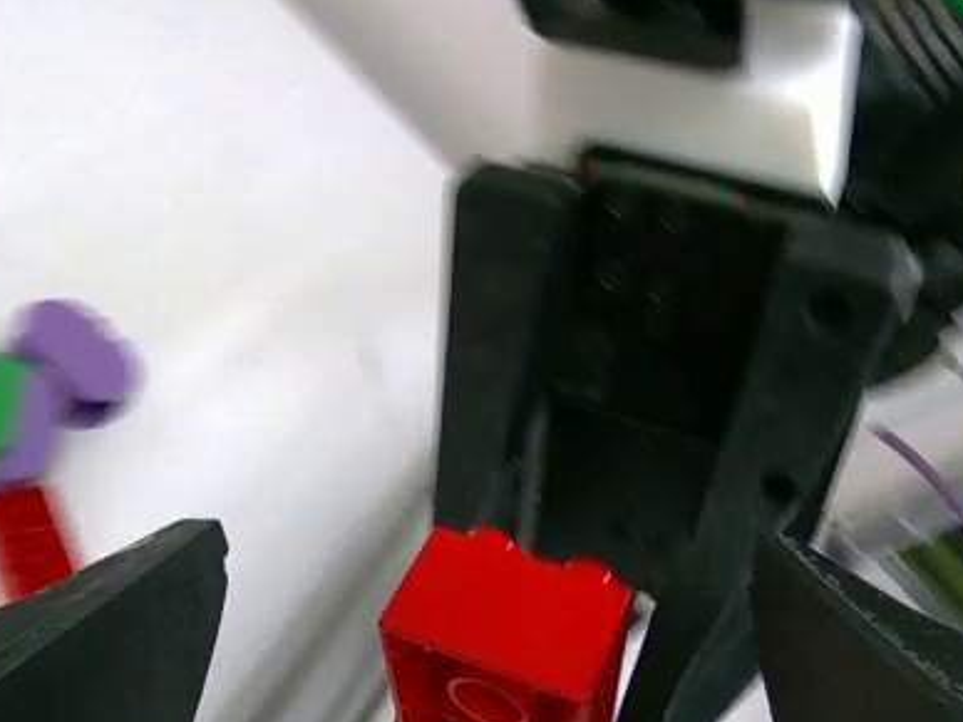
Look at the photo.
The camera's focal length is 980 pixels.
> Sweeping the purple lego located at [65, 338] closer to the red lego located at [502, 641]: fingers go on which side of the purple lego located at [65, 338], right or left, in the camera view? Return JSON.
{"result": "left"}
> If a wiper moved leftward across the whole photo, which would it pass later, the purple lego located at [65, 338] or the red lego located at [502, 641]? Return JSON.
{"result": "the purple lego"}
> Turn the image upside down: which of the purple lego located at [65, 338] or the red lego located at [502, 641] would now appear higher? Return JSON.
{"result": "the red lego"}
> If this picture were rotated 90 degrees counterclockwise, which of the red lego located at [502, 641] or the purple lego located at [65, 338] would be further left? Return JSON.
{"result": "the purple lego"}
